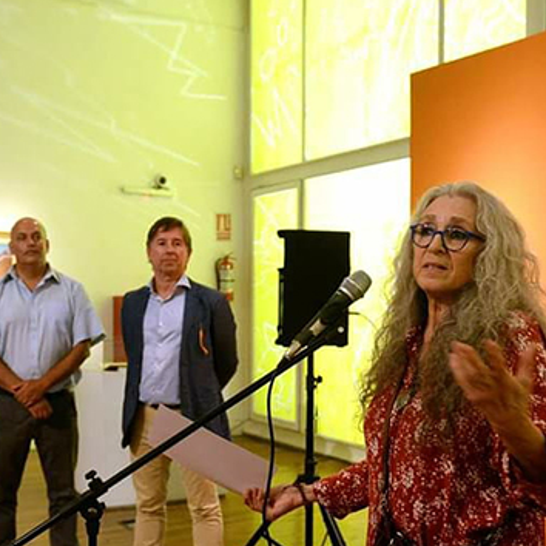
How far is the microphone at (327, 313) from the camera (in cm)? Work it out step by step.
Opposite edges: (364, 270), (288, 359)
Actual size across the view: about 24.2 cm
Size in pixels = sqrt((364 - 288)^2 + (359 - 270)^2) = 117 px
Focal length: about 860 px
Distance from the camera = focal length * actual size / size in pixels = 860 * 24.2 / 117 = 177.9 cm
